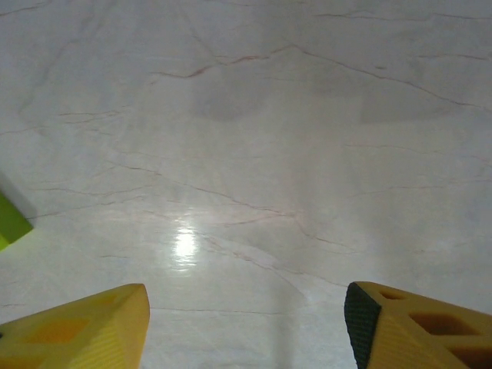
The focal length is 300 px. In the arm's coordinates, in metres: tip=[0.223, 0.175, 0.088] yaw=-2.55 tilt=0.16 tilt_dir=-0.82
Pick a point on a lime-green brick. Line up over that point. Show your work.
Lime-green brick: at (14, 226)
Spot straight below the gripper: (249, 207)
Gap right in the picture: about -0.130 m
Gap up in the picture: about -0.008 m
Picture right, in the arm's axes = (cos(yaw), sin(yaw)) = (cos(-2.55), sin(-2.55)) = (-0.830, -0.558)
Picture up, in the arm's axes = (-sin(yaw), cos(yaw)) = (0.558, -0.830)
Move = gap right * picture right + gap up * picture up = -0.130 * (-0.830, -0.558) + (-0.008) * (0.558, -0.830) = (0.103, 0.079) m
New position = tip + move = (0.223, 0.175) + (0.103, 0.079) = (0.326, 0.254) m
Distance to move = sqrt(0.103^2 + 0.079^2) = 0.130 m
Lined up to begin with (within 0.02 m)? 0.130 >= 0.02, so no
